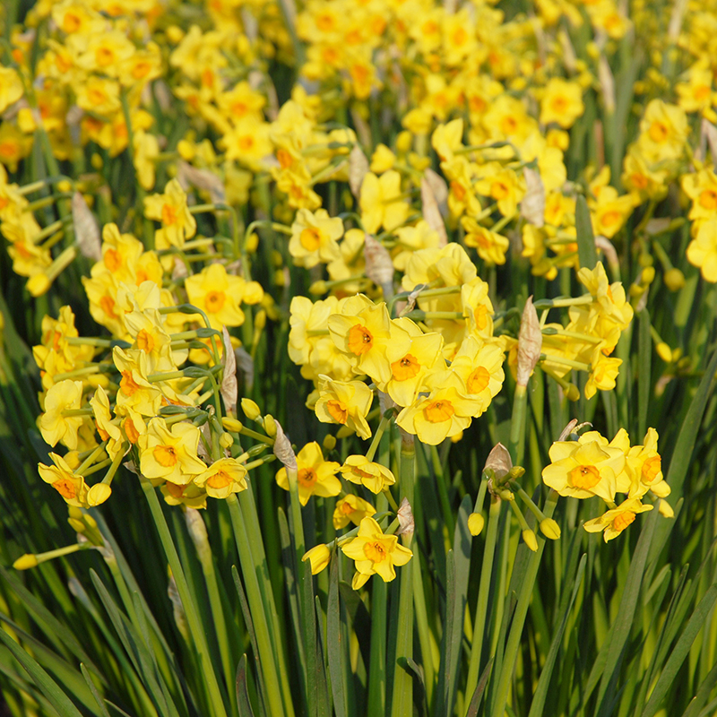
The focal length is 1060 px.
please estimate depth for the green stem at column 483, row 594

505 mm

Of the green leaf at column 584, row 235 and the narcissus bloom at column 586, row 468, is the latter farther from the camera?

No

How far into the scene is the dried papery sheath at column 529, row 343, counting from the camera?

504 mm

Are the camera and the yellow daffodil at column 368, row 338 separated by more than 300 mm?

Yes

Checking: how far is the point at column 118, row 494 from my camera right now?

626 mm

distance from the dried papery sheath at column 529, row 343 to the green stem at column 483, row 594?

121 mm

